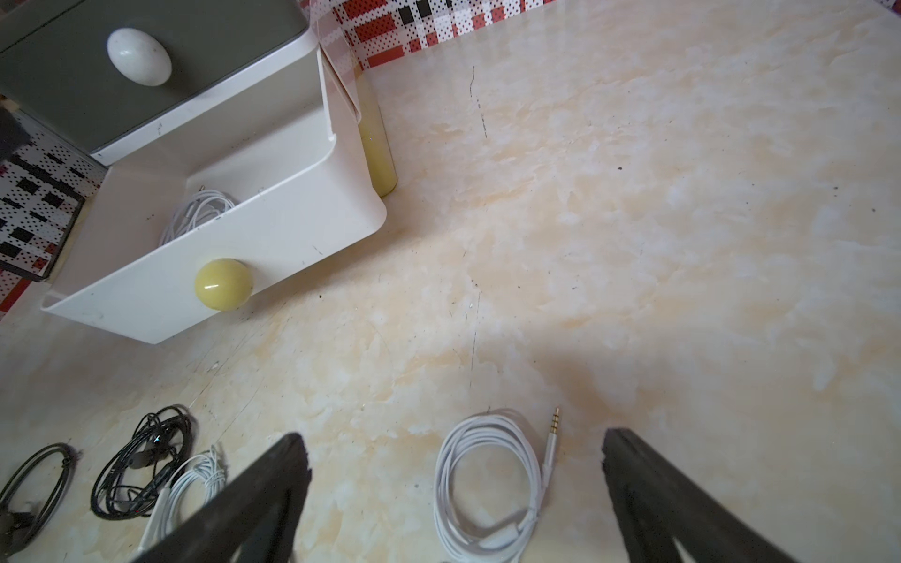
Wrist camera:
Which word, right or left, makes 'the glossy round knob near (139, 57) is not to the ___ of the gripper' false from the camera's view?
left
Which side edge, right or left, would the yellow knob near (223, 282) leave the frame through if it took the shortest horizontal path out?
left
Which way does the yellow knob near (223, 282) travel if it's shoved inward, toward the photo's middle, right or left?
right
